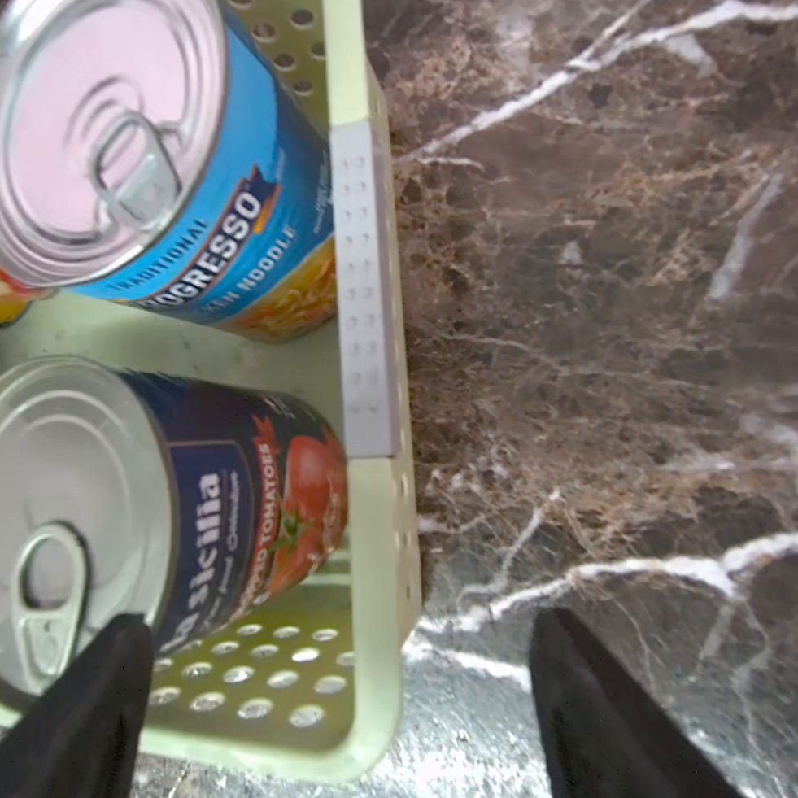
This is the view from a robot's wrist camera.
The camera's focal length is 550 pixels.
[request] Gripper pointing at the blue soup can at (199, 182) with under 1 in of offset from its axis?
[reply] No
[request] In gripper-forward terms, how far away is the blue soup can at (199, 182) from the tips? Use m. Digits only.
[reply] 0.062
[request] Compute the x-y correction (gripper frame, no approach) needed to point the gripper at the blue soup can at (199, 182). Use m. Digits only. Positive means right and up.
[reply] -0.031, 0.061
